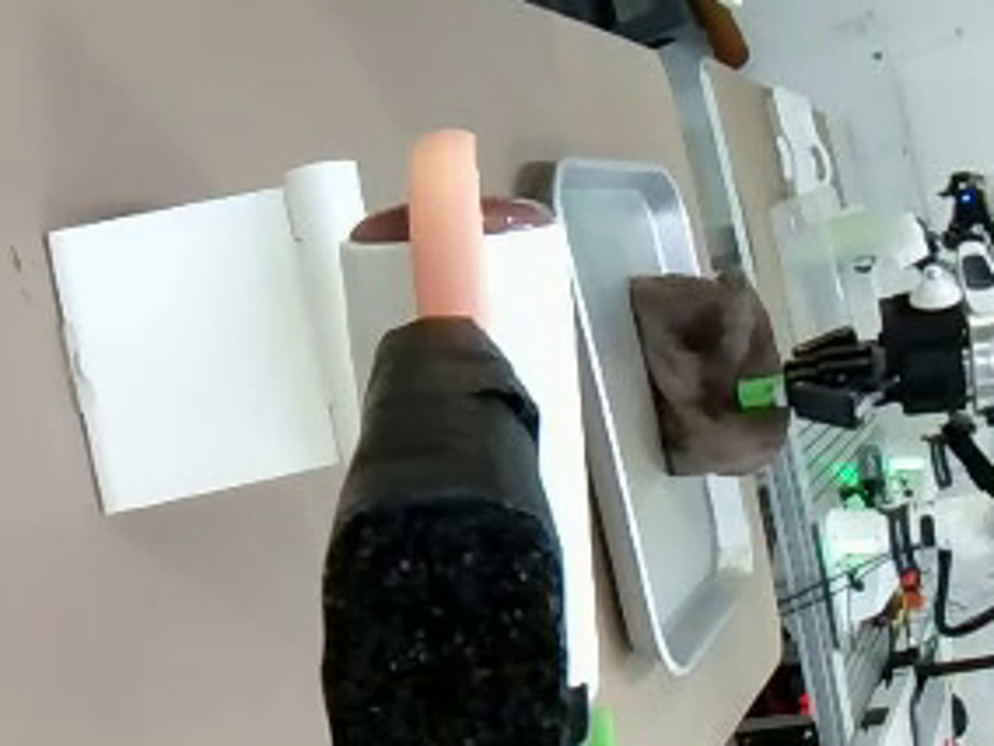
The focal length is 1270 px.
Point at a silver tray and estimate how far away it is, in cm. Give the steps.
Pixel: (691, 530)
Edges: (608, 162), (698, 661)
Apparent size = √((698 - 608)² + (661 - 162)²) = 507 px
Real size ≈ 36.6 cm
Depth = focal length × real size / apparent size = 1270 × 36.6 / 507 = 91.7 cm
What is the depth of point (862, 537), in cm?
204.0
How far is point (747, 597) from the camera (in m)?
1.079
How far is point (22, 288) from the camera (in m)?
0.427
